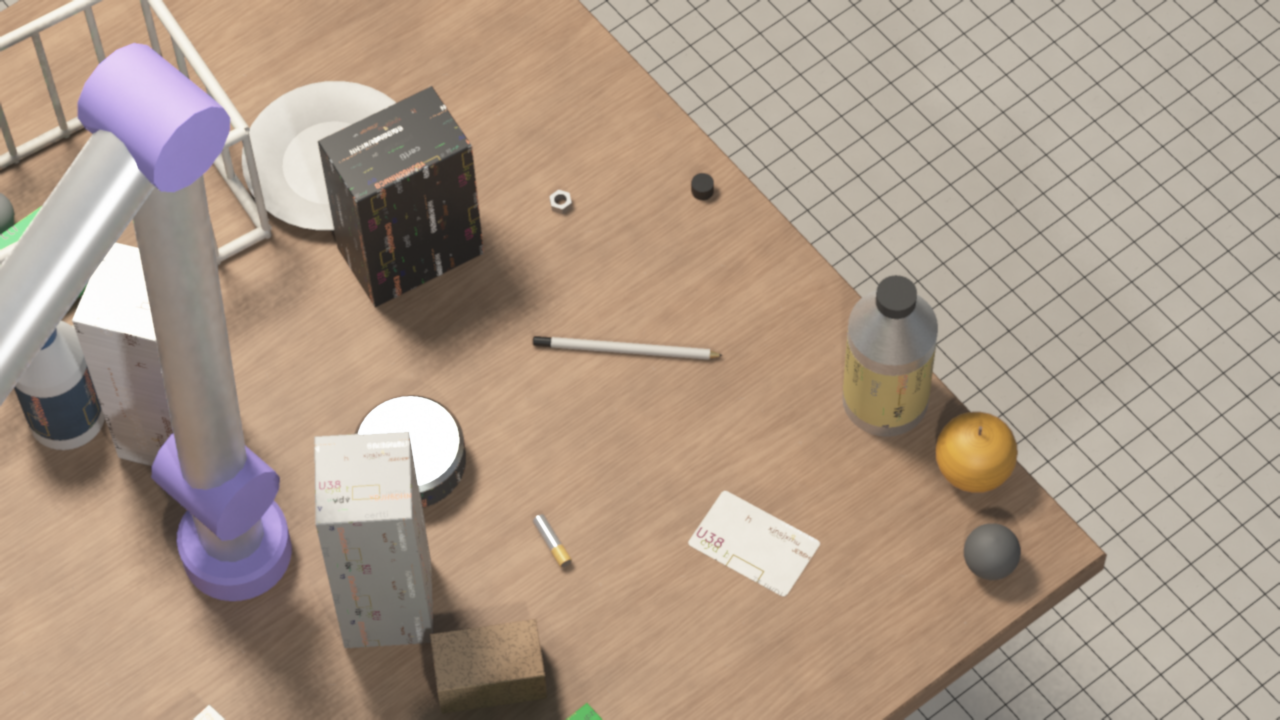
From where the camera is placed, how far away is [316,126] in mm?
2605

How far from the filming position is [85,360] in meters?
2.40

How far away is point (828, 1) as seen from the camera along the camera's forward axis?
3500 mm

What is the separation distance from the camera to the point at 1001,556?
2.37m

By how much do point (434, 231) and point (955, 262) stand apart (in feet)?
3.23

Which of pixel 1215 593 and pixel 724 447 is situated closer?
pixel 724 447

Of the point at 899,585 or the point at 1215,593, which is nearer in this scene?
the point at 899,585

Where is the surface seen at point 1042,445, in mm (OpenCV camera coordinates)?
(406, 86, 3226)

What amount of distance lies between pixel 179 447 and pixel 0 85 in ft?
1.72

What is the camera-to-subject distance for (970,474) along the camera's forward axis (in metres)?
2.40

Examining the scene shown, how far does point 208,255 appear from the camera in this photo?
2049mm

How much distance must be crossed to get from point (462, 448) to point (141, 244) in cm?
45.8

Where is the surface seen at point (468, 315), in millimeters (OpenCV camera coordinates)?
(-135, -35, 2520)

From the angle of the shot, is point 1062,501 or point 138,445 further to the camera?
point 1062,501

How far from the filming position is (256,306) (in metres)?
2.53

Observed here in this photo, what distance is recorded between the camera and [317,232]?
2.56 metres

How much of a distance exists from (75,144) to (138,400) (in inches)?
13.01
